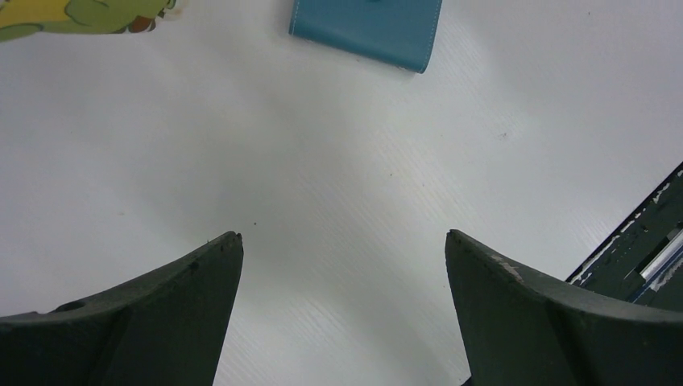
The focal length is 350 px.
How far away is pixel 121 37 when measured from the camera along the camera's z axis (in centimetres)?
23.4

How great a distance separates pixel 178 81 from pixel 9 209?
138mm

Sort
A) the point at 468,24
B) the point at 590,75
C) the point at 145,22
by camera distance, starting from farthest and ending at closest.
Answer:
the point at 590,75 > the point at 468,24 > the point at 145,22

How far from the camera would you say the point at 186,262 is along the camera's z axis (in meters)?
0.105

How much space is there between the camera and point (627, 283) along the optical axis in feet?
1.072

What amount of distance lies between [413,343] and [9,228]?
30.4cm

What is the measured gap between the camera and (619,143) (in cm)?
31.6

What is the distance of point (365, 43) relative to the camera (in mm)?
246

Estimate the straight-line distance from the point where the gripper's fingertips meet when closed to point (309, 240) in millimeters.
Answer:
123

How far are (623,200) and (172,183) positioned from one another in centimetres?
39.0

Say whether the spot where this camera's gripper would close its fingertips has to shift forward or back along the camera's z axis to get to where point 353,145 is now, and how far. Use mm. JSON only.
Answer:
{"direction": "forward", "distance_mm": 120}

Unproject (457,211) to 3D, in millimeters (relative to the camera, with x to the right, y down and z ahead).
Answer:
(92, 14, 290)

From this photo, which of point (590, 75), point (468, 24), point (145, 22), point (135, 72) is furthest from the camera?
point (590, 75)

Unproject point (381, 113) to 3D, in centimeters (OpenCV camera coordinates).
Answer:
(2.7, -6.3, 27.2)

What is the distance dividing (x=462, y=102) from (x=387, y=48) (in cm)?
8.0

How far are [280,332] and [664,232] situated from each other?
369 millimetres

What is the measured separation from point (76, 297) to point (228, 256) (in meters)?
0.187

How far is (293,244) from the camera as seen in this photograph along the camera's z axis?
266 millimetres

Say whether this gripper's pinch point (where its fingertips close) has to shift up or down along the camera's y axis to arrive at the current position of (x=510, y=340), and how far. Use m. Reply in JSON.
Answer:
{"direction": "down", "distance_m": 0.020}

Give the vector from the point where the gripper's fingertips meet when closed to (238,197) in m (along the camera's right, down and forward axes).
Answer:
(-0.078, -0.016, 0.106)

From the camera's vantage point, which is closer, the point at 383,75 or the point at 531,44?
the point at 383,75

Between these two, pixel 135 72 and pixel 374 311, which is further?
pixel 374 311

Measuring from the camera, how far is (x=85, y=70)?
0.758 feet

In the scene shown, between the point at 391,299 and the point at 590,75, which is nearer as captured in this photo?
the point at 391,299

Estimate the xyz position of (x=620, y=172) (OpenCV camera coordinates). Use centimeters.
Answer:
(25.3, -2.0, 31.9)

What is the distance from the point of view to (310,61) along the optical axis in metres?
0.259

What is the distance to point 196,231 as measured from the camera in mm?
252
